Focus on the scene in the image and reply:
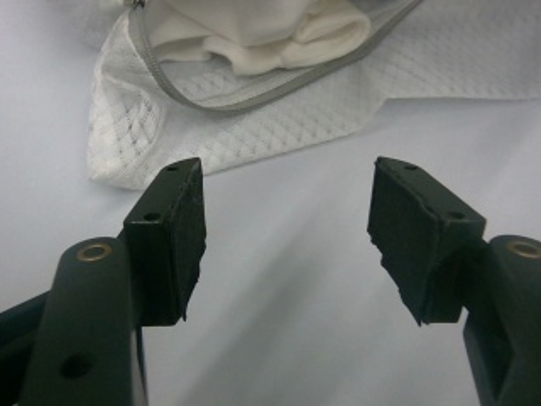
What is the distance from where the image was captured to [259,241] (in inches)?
5.74

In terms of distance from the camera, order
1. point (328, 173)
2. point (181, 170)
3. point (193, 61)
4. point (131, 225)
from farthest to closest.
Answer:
point (193, 61) → point (328, 173) → point (181, 170) → point (131, 225)

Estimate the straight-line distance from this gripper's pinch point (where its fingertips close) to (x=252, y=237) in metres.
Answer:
0.04

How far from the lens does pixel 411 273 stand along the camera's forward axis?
8.4 cm

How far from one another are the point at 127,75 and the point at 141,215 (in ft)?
0.38

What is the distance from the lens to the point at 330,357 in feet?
0.42

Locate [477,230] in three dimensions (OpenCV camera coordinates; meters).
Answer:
(0.042, 0.006, 0.074)

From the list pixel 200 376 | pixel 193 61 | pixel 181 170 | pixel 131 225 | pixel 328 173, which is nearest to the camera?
pixel 131 225

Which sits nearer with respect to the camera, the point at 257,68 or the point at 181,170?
the point at 181,170

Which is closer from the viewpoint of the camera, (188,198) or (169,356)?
(188,198)

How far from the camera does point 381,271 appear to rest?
141mm

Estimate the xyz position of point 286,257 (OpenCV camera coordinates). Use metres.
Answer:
(0.006, 0.021, 0.143)

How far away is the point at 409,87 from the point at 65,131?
0.16m

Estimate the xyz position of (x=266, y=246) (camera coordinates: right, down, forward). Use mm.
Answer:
(-2, 17, 145)

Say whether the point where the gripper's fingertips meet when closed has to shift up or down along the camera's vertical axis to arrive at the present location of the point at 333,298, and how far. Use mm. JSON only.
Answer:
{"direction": "down", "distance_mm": 40}

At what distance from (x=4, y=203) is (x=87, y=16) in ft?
0.34

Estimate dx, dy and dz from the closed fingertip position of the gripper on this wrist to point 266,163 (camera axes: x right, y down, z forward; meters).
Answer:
(-0.005, -0.013, 0.051)

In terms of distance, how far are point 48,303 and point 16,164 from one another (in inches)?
5.00

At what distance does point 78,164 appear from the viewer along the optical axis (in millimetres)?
158

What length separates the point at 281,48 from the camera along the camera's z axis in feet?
0.56

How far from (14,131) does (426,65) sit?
0.643ft

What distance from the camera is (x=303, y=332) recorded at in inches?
5.22

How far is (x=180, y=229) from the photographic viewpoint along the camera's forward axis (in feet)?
0.27

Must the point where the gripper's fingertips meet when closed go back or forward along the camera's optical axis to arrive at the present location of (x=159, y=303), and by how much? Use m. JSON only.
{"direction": "back", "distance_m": 0.028}

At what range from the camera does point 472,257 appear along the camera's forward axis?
75mm

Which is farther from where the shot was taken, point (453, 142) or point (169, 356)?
point (453, 142)

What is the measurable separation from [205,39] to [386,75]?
0.09 metres
